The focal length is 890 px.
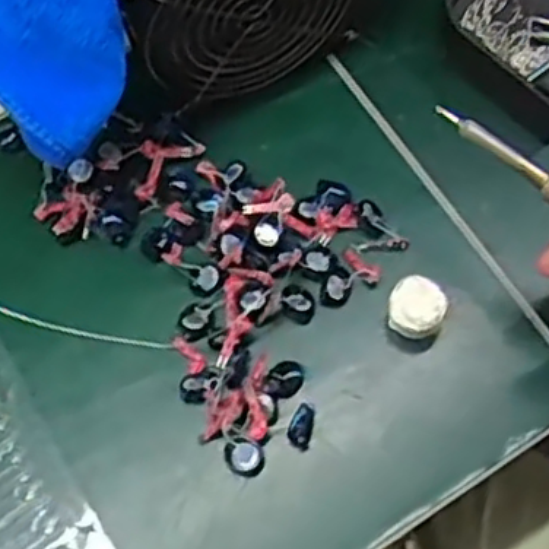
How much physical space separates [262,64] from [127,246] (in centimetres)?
11.9

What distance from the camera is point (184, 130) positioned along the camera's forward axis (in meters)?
0.47

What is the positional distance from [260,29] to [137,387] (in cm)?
18.8

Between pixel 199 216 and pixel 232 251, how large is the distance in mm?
28

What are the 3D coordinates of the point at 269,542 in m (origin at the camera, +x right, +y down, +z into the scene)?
(-0.002, 0.122, 0.410)

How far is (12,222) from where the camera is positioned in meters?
0.47

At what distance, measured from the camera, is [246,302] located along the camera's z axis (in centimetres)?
43.6

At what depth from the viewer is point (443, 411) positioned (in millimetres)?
424

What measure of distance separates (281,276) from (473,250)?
9.9 cm

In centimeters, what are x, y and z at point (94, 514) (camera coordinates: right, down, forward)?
(-8.1, 10.8, 40.9)

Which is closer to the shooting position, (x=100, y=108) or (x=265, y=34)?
(x=100, y=108)

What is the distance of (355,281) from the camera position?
440mm

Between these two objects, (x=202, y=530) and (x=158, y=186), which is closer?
(x=202, y=530)

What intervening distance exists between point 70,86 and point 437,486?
24.4 centimetres

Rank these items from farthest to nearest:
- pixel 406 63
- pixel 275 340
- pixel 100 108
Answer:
pixel 406 63 → pixel 275 340 → pixel 100 108

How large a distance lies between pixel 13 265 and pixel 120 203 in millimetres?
62

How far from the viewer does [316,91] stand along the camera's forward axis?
1.600ft

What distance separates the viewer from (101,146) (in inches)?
18.94

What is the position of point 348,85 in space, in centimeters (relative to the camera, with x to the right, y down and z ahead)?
(4.1, -10.5, 48.7)

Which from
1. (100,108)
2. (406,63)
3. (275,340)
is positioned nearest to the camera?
(100,108)

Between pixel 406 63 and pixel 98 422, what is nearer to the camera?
pixel 98 422

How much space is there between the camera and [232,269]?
1.455 ft

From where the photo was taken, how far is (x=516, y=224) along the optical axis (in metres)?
0.44
